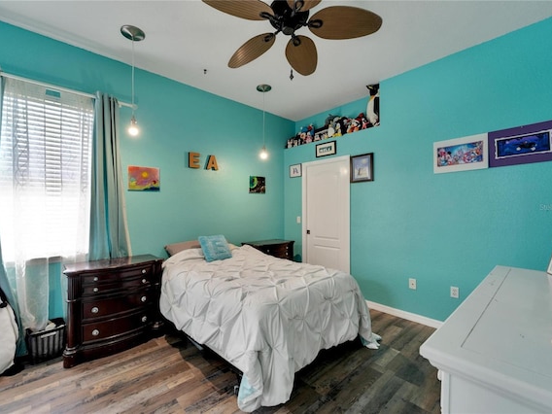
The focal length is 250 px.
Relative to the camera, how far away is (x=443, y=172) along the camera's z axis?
111 inches

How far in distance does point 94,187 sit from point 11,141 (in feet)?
2.32

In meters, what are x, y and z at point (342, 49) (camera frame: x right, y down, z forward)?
(0.67, -1.62, 2.55)

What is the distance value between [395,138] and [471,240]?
4.65ft

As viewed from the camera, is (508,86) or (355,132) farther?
(355,132)

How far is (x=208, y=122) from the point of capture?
137 inches

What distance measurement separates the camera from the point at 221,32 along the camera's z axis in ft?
7.43

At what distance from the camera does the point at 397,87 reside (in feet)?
10.2

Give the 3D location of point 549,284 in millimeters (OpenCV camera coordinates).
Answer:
(1527, 434, 1463)

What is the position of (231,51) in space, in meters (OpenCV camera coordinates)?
(-0.48, -1.64, 2.56)

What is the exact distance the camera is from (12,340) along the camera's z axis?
6.04 ft

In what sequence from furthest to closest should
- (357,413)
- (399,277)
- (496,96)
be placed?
1. (399,277)
2. (496,96)
3. (357,413)

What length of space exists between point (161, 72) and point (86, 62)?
77 cm

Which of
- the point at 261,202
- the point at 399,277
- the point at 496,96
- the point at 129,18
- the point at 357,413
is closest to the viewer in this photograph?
the point at 357,413

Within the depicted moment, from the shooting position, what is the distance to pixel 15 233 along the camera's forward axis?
79.0 inches

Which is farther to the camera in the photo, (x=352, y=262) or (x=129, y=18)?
(x=352, y=262)

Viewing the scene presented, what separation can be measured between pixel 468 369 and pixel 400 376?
5.51 ft

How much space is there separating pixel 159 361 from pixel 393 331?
2388 mm

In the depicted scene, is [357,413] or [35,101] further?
[35,101]

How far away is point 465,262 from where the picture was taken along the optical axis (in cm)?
267

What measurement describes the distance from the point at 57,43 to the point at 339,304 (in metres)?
3.66

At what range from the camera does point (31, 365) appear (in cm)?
197

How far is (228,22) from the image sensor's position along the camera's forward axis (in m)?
2.14
